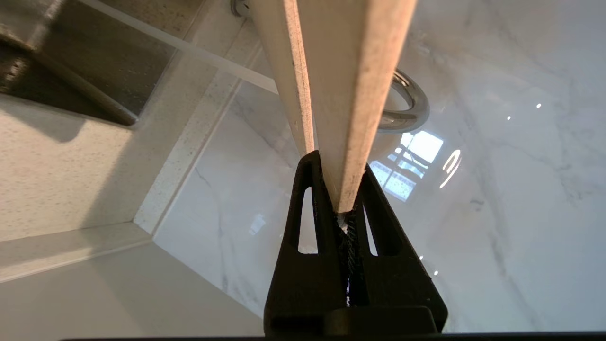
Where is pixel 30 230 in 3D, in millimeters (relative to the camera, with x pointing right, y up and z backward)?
(-317, -70, -348)

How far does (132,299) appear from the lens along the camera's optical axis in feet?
1.25

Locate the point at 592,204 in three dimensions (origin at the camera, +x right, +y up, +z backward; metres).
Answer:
(0.407, -0.048, -0.421)

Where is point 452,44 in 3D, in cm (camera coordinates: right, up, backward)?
(22.8, 19.3, -46.1)

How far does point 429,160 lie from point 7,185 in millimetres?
514

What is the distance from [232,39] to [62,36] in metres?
0.24

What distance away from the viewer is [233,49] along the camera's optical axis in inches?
18.98

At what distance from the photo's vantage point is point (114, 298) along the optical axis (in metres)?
0.36

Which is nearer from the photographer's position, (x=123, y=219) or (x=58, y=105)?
(x=58, y=105)

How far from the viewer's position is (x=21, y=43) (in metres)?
0.42

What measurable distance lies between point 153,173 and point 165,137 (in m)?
0.07

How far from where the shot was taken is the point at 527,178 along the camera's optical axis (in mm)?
434

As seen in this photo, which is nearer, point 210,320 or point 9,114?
point 9,114

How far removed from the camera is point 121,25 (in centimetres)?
41.5

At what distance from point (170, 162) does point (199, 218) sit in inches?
4.11

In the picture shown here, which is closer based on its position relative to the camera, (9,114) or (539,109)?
(9,114)

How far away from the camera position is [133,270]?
1.404ft

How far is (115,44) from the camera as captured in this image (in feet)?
1.38

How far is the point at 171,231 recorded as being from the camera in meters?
0.51

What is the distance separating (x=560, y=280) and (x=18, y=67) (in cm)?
79.5

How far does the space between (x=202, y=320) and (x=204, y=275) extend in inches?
4.22
